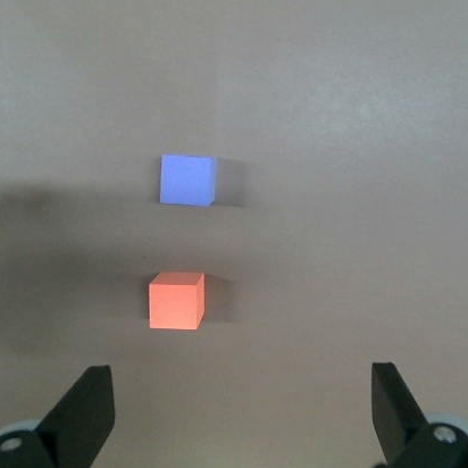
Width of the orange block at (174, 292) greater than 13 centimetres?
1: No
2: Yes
1: No
